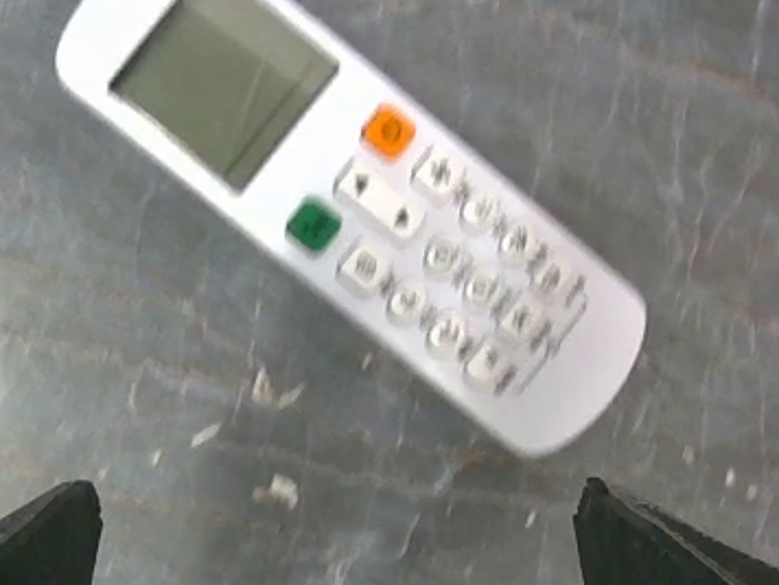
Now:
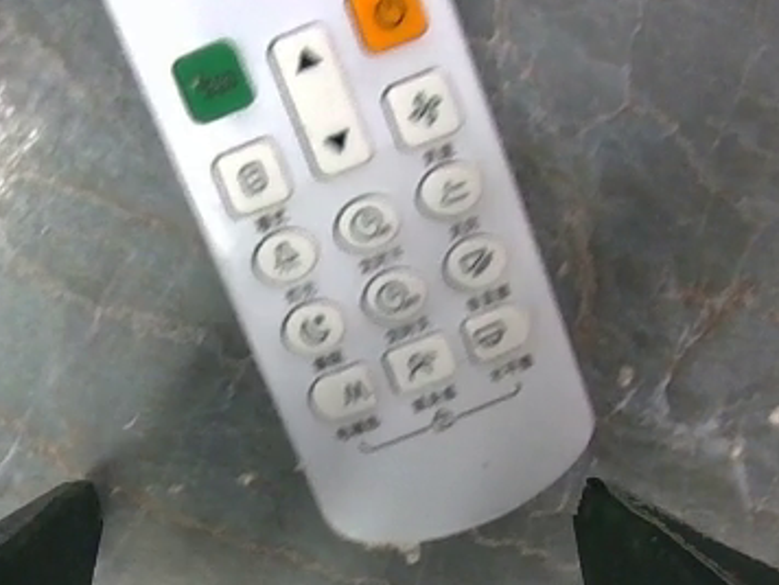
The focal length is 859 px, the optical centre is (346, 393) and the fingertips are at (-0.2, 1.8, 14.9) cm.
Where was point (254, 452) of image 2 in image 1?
[159, 435]
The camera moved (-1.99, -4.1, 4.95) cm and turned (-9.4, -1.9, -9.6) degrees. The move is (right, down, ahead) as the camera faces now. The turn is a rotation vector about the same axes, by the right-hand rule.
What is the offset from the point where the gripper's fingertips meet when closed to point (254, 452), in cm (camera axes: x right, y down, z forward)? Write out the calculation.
Match in image 1: (159, 435)
Lens distortion: small
With the camera's turn undone = (159, 435) rotated by (9.4, 1.9, 9.6) degrees = (195, 265)
Parallax in y = 265 - 452 = -187 px
Pixels from centre = 265 - 393 = -128 px
Depth = (focal length × move down - pixels from centre × move ahead) / parallax = (859 × (-4.1) - (-128) × 4.95) / (-187) = (-3521.9 - (-633.6)) / (-187) = -2888.3 / (-187) = 15.4 cm
Right of the camera = (x - centre x) × depth / focal length = (254 - 346) × 15.4 / 859 = -1.6 cm
Down from the camera = (y - centre y) × depth / focal length = (452 - 393) × 15.4 / 859 = 1.1 cm
Offset = (right, down, depth) - fingertips = (-1.6, 1.1, 15.4) - (-0.2, 1.8, 14.9) = (-1.4, -0.7, 0.5) cm
Is that point where the fingertips would close? maybe
